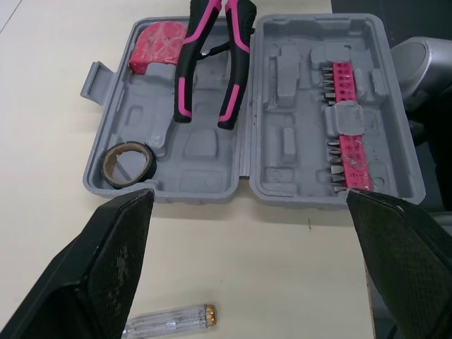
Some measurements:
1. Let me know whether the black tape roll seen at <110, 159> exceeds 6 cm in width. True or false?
False
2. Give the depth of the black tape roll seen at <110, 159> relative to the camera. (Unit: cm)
Roughly 22.6 cm
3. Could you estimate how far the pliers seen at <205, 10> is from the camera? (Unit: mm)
Roughly 202 mm
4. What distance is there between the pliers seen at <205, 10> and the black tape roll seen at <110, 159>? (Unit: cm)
Roughly 13.6 cm
